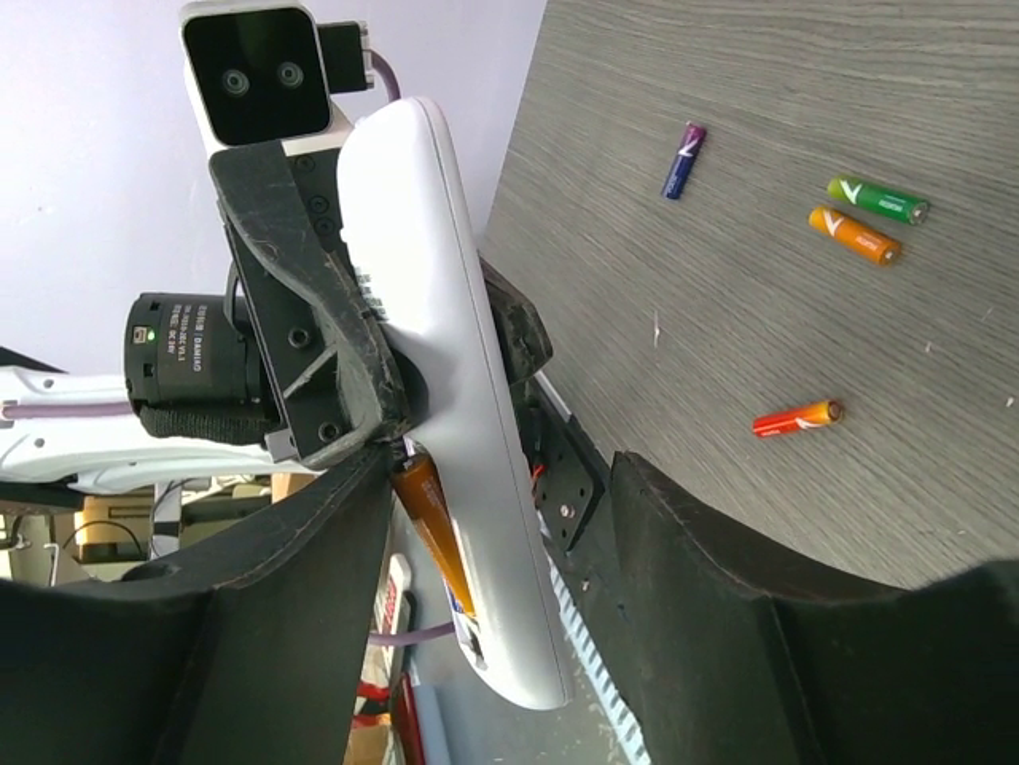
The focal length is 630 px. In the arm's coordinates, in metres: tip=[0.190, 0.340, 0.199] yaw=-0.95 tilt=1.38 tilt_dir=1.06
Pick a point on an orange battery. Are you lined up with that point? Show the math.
Orange battery: pixel (868, 243)
Where the gripper would land, going straight down: (959, 481)
Offset right in the picture ≈ -0.014 m
Offset up in the picture ≈ 0.097 m
Picture right, in the arm's axes = (cos(yaw), sin(yaw)) = (cos(-0.95), sin(-0.95)) = (0.582, -0.813)
Picture up, in the arm's axes = (-sin(yaw), cos(yaw)) = (0.813, 0.582)
Move = offset right · picture right + offset up · picture up = -0.014 · (0.582, -0.813) + 0.097 · (0.813, 0.582) = (0.071, 0.068) m
New position = tip + move = (0.190, 0.340) + (0.071, 0.068) = (0.261, 0.408) m
Distance to move = √(0.071² + 0.068²) = 0.098 m
Lined up (within 0.02 m)? 0.098 ≥ 0.02, so no
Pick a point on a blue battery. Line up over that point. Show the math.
Blue battery: pixel (694, 134)
Where the gripper would land, going straight down: (959, 481)
Offset right in the picture ≈ -0.105 m
Offset up in the picture ≈ 0.202 m
Picture right, in the arm's axes = (cos(yaw), sin(yaw)) = (cos(-0.95), sin(-0.95)) = (0.582, -0.813)
Picture up, in the arm's axes = (-sin(yaw), cos(yaw)) = (0.813, 0.582)
Move = offset right · picture right + offset up · picture up = -0.105 · (0.582, -0.813) + 0.202 · (0.813, 0.582) = (0.103, 0.203) m
New position = tip + move = (0.190, 0.340) + (0.103, 0.203) = (0.293, 0.543) m
Distance to move = √(0.103² + 0.203²) = 0.228 m
Lined up to begin with (within 0.02 m)? 0.228 ≥ 0.02, so no
